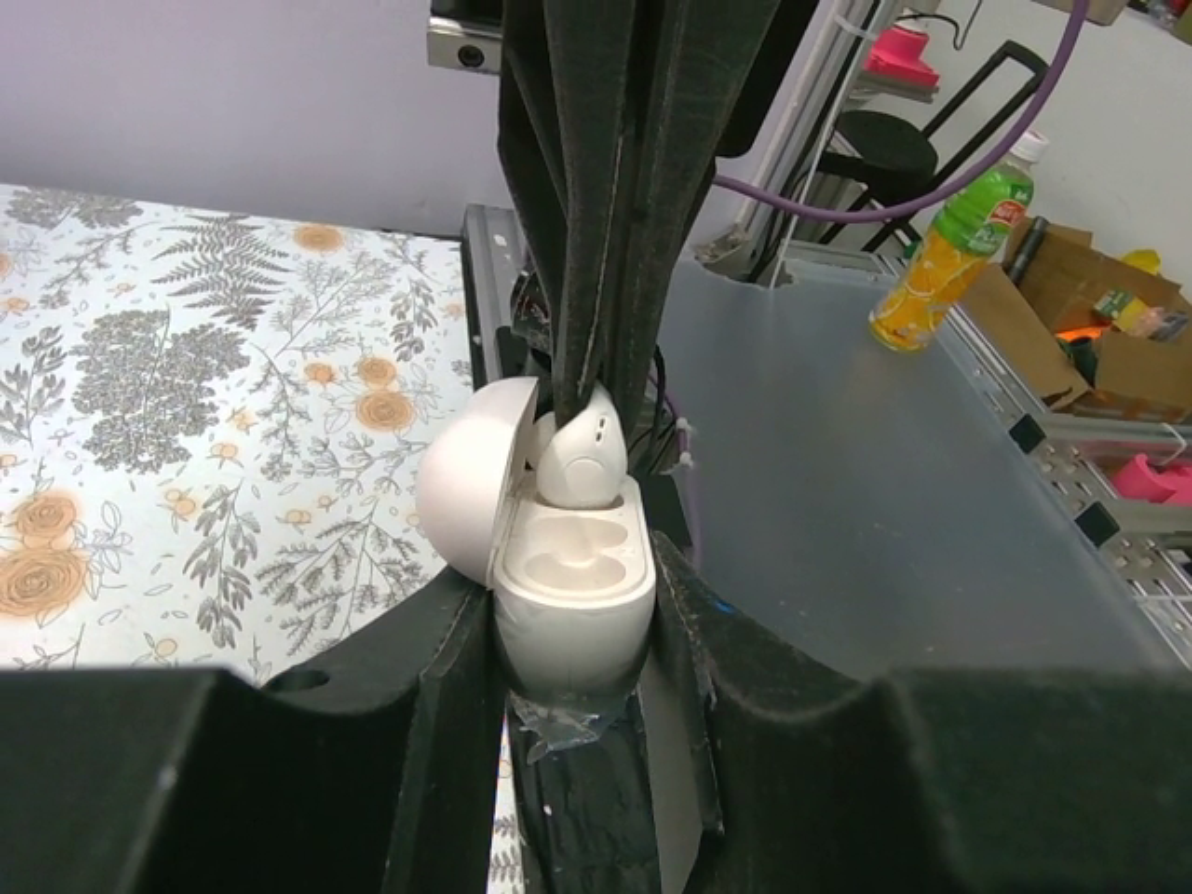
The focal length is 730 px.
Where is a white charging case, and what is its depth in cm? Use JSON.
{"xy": [561, 568], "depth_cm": 10.5}
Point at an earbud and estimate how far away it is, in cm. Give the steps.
Pixel: (593, 457)
Endpoints: (557, 429), (621, 489)
Size in the image = sqrt((621 - 557)^2 + (489 - 429)^2) = 88 px
Actual size: about 1.6 cm
Depth = focal length * actual size / size in the image = 730 * 1.6 / 88 = 13.3 cm
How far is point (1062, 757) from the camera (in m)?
0.03
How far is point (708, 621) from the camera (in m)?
0.09
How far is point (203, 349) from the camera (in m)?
0.51
